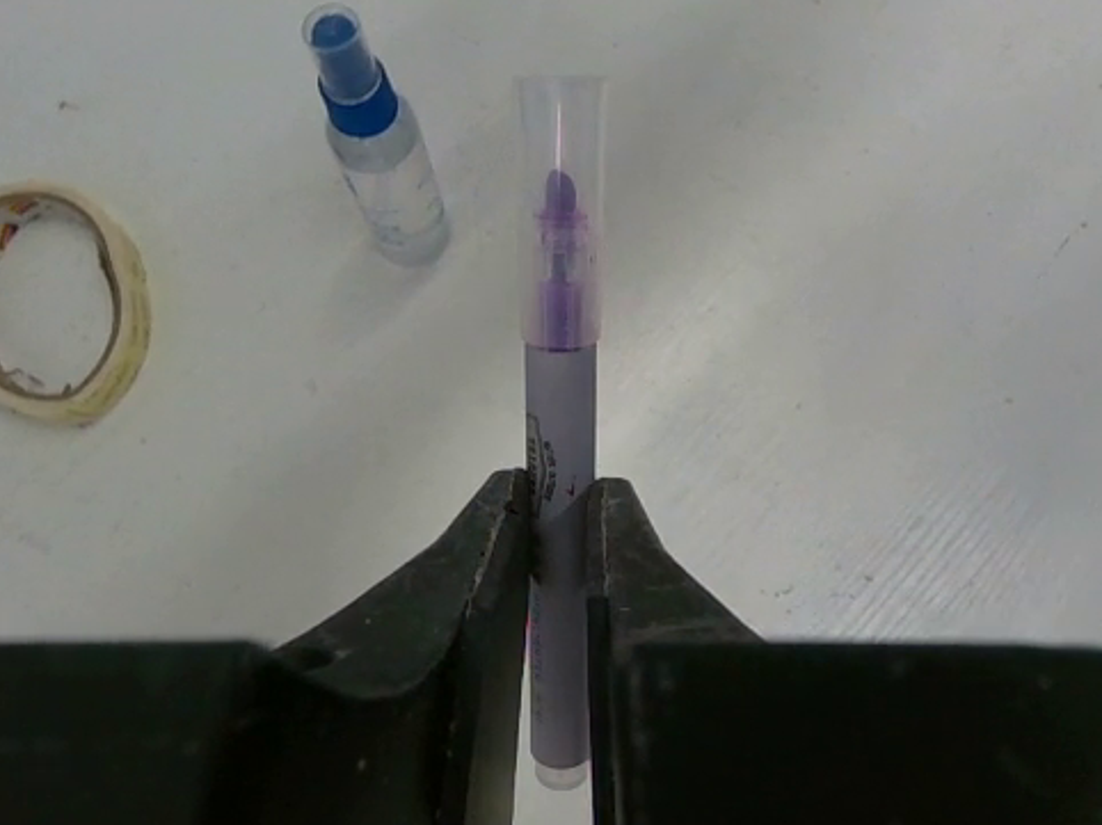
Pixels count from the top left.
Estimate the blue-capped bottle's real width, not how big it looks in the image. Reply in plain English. The width across the blue-capped bottle works out to 2.9 centimetres.
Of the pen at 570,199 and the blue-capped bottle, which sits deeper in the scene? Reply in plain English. Seen from the camera, of the pen at 570,199 and the blue-capped bottle the further one is the blue-capped bottle.
